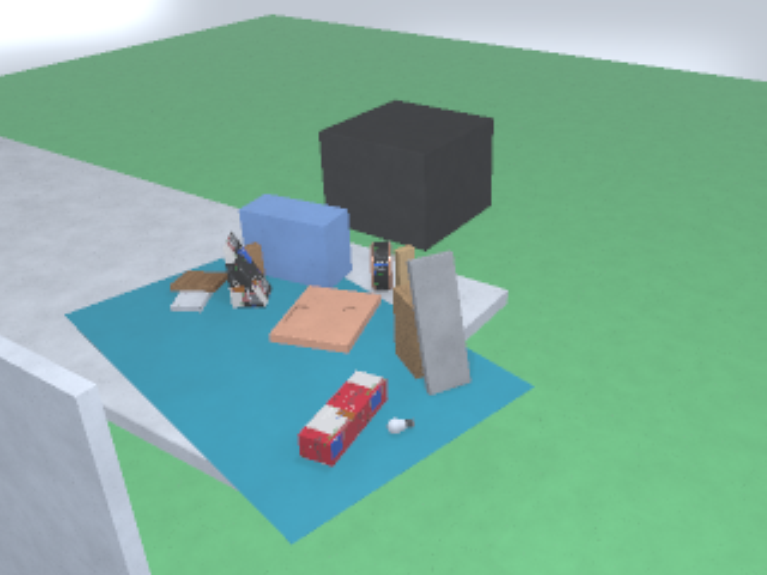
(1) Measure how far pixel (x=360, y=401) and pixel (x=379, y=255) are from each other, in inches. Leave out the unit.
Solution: 13.5
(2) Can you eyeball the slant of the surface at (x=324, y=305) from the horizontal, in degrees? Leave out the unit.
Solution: 0
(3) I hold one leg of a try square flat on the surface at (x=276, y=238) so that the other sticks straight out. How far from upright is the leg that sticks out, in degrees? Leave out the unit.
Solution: 90
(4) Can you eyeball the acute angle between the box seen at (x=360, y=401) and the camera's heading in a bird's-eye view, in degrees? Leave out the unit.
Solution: 29
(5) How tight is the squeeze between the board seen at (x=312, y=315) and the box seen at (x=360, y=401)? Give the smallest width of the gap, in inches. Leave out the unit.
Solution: 3.8
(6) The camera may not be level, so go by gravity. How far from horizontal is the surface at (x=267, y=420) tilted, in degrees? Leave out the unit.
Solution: 0
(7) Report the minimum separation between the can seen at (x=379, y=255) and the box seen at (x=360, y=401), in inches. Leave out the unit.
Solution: 9.9
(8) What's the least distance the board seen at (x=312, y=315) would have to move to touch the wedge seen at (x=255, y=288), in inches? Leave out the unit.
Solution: 2.1
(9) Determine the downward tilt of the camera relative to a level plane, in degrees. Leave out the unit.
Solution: 30
